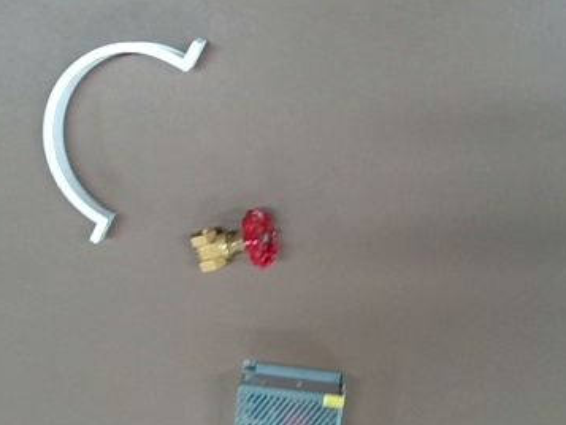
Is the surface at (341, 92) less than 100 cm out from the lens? Yes.
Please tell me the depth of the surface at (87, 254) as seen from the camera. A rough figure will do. 58 cm.
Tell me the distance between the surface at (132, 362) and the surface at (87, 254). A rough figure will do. 12 cm.
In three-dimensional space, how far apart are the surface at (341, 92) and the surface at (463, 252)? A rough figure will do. 18 cm.
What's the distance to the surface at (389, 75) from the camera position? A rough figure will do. 53 cm.
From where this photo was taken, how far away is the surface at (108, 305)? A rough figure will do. 59 cm.
